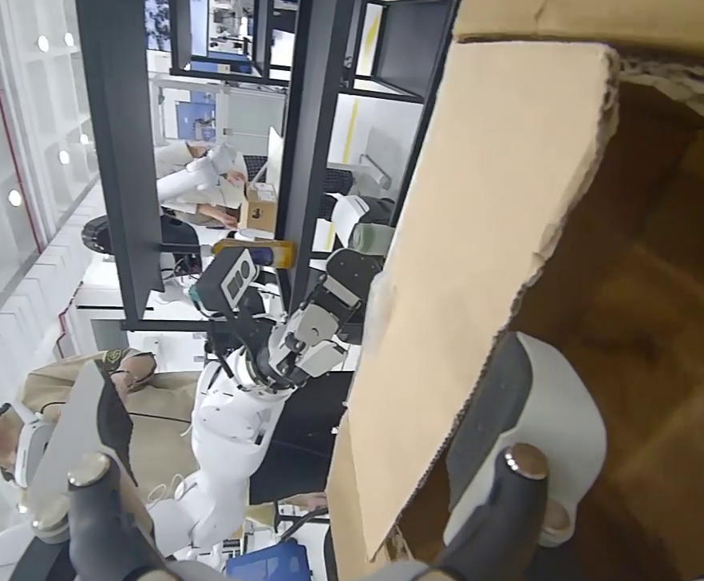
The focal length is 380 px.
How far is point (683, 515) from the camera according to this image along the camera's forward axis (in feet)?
0.68

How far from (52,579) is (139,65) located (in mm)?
854

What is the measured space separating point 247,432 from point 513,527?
0.45m

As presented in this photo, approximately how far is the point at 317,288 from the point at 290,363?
7.7 cm

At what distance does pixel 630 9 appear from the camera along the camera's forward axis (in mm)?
91

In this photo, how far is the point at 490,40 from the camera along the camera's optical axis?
5.71 inches

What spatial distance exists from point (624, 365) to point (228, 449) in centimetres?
44.0

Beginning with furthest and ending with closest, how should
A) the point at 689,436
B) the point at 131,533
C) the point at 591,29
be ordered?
the point at 689,436, the point at 591,29, the point at 131,533

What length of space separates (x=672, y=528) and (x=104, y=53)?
0.77m

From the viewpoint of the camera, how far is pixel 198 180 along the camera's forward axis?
1.37m

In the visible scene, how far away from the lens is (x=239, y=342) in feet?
1.33

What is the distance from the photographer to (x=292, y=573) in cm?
119.4

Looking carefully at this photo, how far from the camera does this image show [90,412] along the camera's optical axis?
0.284ft

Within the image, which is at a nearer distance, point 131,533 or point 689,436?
point 131,533

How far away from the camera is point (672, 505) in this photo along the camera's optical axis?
0.702 feet

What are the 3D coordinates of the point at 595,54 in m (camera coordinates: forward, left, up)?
(0.099, -0.059, 0.058)

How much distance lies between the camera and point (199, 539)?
1.992 ft

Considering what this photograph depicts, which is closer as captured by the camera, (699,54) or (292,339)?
(699,54)

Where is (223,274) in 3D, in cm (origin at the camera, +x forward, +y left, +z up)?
(34.1, 11.8, 1.1)

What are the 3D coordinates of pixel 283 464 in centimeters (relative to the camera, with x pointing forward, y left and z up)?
(87.8, 16.6, -41.8)

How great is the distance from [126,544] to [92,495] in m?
0.01

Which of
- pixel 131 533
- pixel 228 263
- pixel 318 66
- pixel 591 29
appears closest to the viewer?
pixel 131 533

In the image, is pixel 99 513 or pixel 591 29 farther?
pixel 591 29
